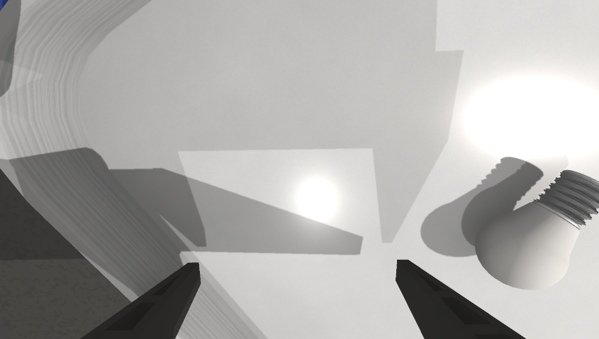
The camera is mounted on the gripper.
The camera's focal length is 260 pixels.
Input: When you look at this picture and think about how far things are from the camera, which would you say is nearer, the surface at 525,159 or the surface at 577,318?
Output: surface at 525,159
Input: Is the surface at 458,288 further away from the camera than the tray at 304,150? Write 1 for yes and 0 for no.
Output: 1
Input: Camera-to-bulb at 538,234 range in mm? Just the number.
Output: 97
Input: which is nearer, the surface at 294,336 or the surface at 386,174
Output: surface at 386,174
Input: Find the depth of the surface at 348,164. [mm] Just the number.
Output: 110
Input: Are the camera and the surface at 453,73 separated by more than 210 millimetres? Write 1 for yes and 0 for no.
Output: 0
